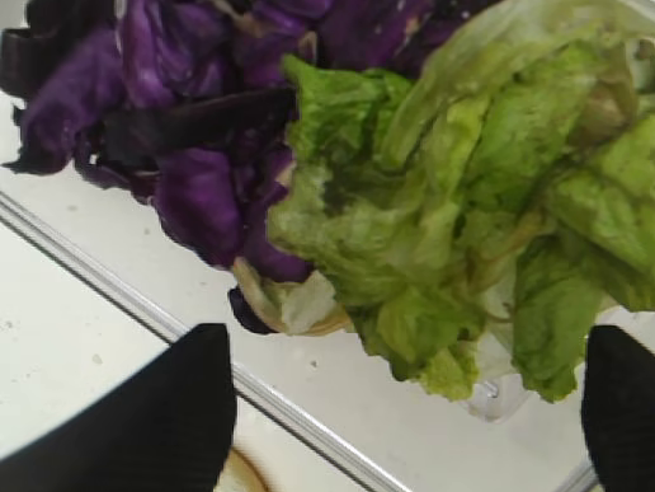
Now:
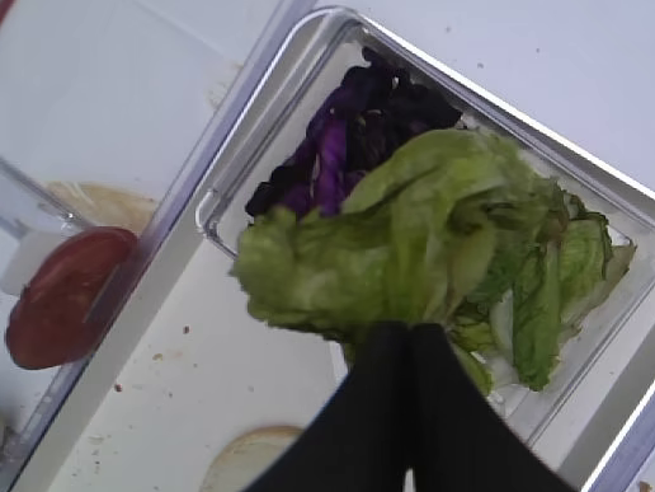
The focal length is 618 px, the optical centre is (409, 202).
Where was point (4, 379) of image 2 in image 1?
out of view
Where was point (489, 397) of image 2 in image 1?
[473, 386]
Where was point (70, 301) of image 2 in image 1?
out of view
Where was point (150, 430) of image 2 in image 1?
out of view
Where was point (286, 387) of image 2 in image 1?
hidden
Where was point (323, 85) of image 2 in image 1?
out of view
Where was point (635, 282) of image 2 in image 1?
out of view
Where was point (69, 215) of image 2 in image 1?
out of view
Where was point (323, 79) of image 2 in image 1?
out of view
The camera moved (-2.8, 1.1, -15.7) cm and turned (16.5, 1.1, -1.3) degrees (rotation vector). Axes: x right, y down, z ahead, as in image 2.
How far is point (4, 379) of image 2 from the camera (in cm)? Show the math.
Same point in image 1: out of view, so can't triangulate
Estimated depth ≈ 37.5 cm
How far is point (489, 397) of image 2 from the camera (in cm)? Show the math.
Same point in image 1: (473, 386)
Lens distortion: small
With the camera's turn undone = (473, 386) rotated by (-16.5, -1.1, 1.3) degrees = (462, 606)
Shift in y = 606 - 397 = 209 px
Pixels from centre = 606 - 202 = 404 px
Depth = (focal length × move down - pixels from centre × move ahead) / shift = (618 × 1.1 - 404 × (-15.7)) / 209 = (679.8 - (-6342.8)) / 209 = 7022.6 / 209 = 33.6 cm
